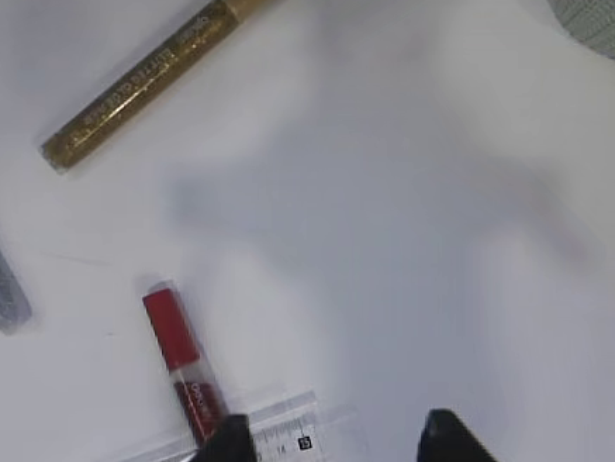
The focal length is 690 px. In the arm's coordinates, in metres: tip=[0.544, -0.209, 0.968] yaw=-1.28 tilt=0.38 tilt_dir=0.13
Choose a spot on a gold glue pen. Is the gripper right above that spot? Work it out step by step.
Gold glue pen: at (232, 7)
Spot straight below the gripper: (301, 326)
Error right in the picture ≈ -0.028 m
Error up in the picture ≈ 0.135 m
Picture right, in the arm's axes = (cos(yaw), sin(yaw)) = (cos(-1.28), sin(-1.28)) = (0.287, -0.958)
Picture up, in the arm's axes = (-sin(yaw), cos(yaw)) = (0.958, 0.287)
Move = error right × picture right + error up × picture up = -0.028 × (0.287, -0.958) + 0.135 × (0.958, 0.287) = (0.121, 0.066) m
Goal = tip + move = (0.544, -0.209) + (0.121, 0.066) = (0.665, -0.143) m
Length of the move = √(0.121² + 0.066²) = 0.138 m
Lined up (within 0.02 m)? 0.138 ≥ 0.02, so no
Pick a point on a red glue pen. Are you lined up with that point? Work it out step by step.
Red glue pen: at (192, 373)
Spot straight below the gripper: (301, 326)
Error right in the picture ≈ -0.046 m
Error up in the picture ≈ -0.019 m
Picture right, in the arm's axes = (cos(yaw), sin(yaw)) = (cos(-1.28), sin(-1.28)) = (0.287, -0.958)
Picture up, in the arm's axes = (-sin(yaw), cos(yaw)) = (0.958, 0.287)
Move = error right × picture right + error up × picture up = -0.046 × (0.287, -0.958) + (-0.019) × (0.958, 0.287) = (-0.031, 0.039) m
Goal = tip + move = (0.544, -0.209) + (-0.031, 0.039) = (0.513, -0.170) m
Length of the move = √((-0.031)² + 0.039²) = 0.050 m
Lined up (within 0.02 m)? 0.050 ≥ 0.02, so no
